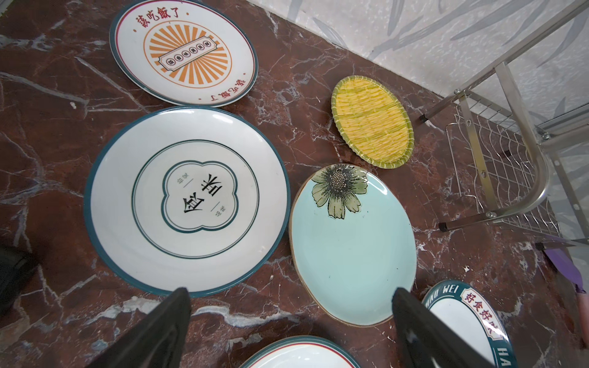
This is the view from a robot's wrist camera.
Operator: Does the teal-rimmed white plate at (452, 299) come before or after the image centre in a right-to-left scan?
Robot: Before.
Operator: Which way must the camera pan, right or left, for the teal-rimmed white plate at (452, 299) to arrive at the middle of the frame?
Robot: Right.
